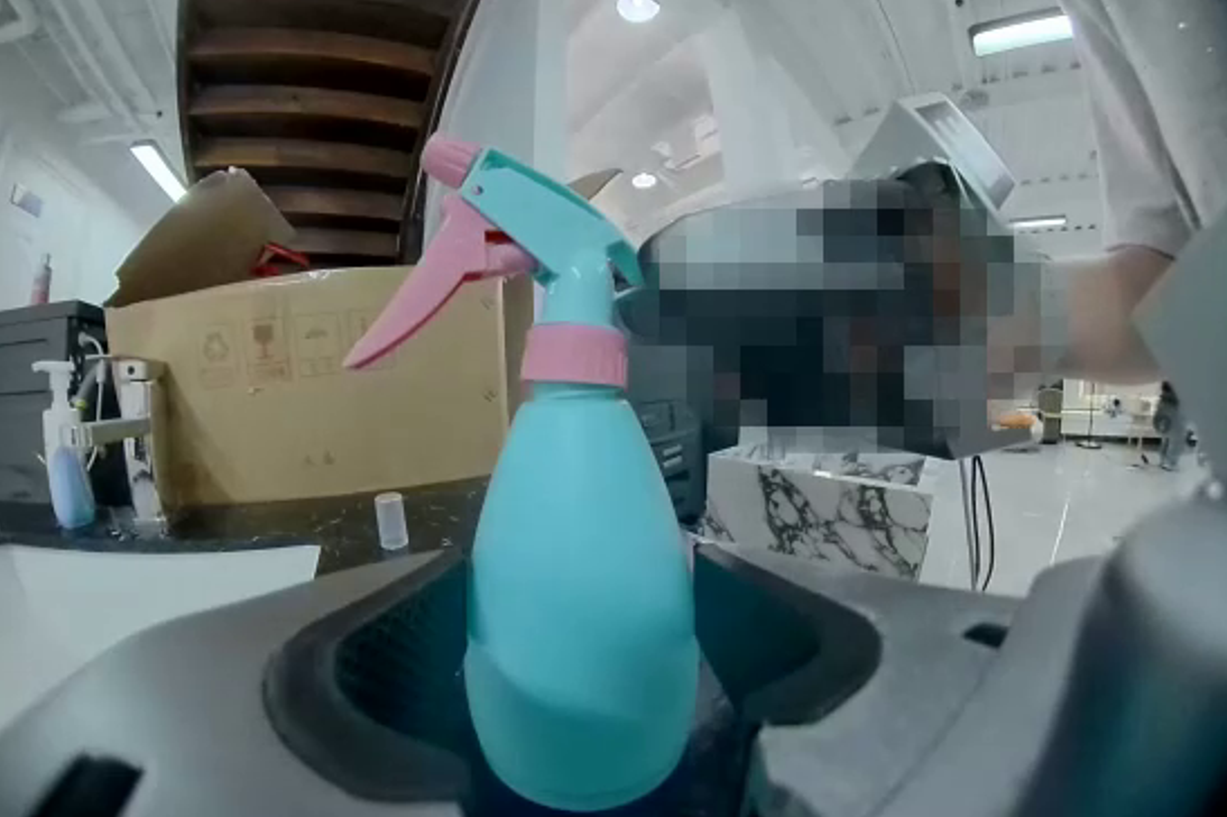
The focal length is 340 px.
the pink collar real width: 1.4 centimetres.
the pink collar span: 2.6 centimetres.
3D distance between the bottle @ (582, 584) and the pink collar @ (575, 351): 5.4 centimetres.
